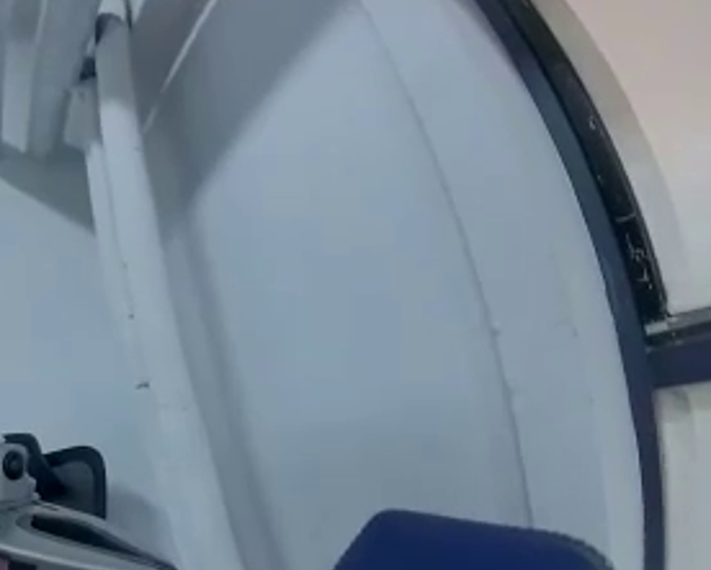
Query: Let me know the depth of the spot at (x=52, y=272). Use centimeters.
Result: 101.1 centimeters.
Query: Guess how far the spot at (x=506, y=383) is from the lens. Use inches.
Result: 17.5 inches.
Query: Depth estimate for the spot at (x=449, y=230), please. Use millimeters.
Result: 517 millimeters.
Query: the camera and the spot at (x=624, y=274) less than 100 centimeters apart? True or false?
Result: True.
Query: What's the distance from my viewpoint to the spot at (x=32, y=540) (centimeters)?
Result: 11.1 centimeters.
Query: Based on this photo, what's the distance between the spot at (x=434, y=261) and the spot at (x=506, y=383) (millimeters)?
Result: 181 millimeters.
